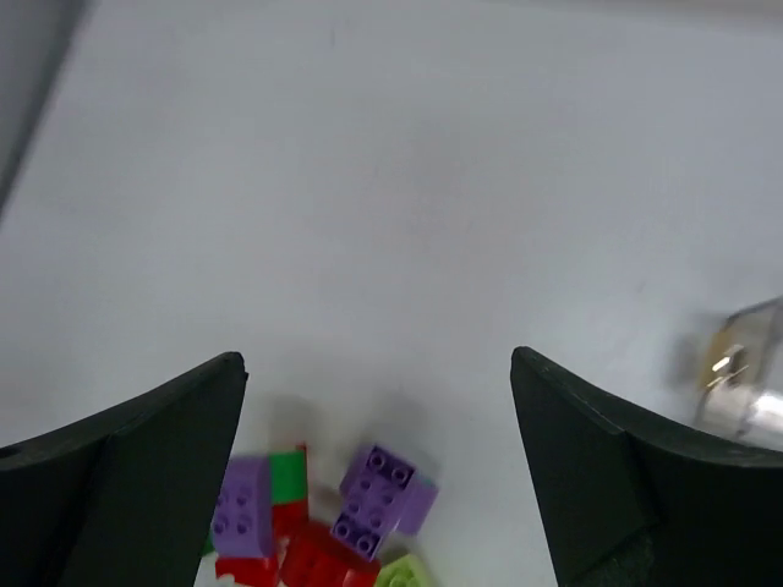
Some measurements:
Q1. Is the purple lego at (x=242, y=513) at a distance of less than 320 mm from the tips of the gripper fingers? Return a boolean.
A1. true

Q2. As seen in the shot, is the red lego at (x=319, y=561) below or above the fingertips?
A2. below

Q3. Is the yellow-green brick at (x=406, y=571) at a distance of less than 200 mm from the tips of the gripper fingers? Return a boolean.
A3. false

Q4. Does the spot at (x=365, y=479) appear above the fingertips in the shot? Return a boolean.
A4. false

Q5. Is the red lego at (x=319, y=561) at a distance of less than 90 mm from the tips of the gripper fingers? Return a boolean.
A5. false

